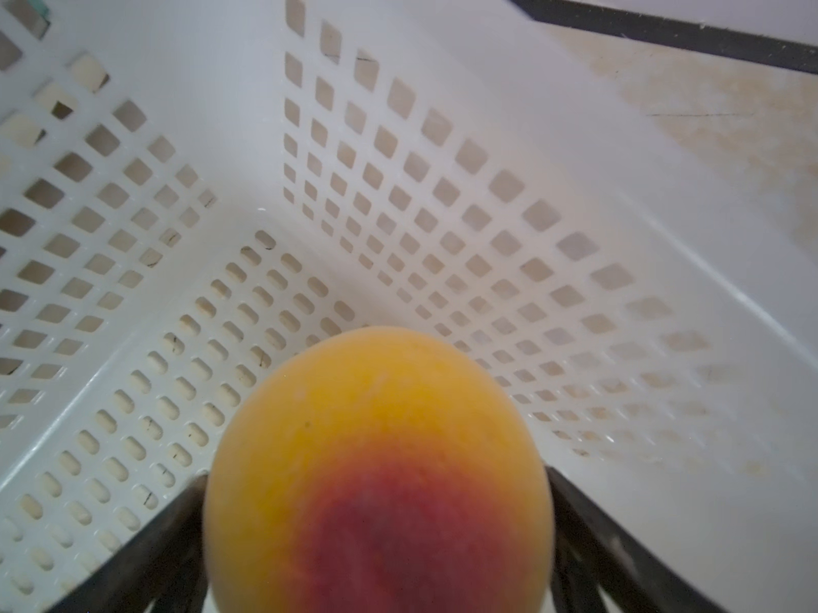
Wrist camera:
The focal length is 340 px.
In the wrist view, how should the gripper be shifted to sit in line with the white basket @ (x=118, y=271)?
Left by 9.7 cm; up by 3.8 cm

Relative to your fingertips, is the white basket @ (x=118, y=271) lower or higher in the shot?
Higher

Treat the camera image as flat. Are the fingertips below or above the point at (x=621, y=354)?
Below

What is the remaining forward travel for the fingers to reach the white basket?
5.5 cm

